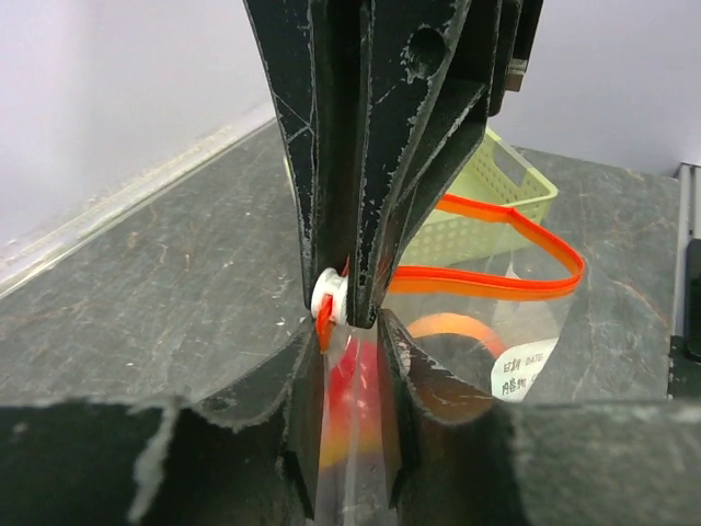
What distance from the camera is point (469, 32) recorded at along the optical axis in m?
0.104

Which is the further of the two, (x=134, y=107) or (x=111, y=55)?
(x=134, y=107)

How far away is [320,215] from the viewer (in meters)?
0.113

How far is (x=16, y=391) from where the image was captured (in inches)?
16.52

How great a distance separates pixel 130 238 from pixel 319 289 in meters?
0.564

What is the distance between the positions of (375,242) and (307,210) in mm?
20

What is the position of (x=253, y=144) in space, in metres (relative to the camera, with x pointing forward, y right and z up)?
(0.787, -0.191, 0.218)

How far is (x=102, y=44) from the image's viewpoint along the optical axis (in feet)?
1.896

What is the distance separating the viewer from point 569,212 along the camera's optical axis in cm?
59.8

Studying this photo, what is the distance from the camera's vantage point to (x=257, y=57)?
0.831 meters

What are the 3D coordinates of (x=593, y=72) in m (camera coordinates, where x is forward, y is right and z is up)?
(0.651, 0.363, 0.291)

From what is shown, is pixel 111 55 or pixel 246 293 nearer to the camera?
pixel 246 293

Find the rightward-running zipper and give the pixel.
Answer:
[482, 283]

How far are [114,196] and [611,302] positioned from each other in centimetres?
69.4

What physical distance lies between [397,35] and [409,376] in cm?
6.8

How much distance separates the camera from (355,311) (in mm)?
125

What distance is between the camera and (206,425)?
0.032 m

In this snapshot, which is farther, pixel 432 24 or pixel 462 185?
pixel 462 185
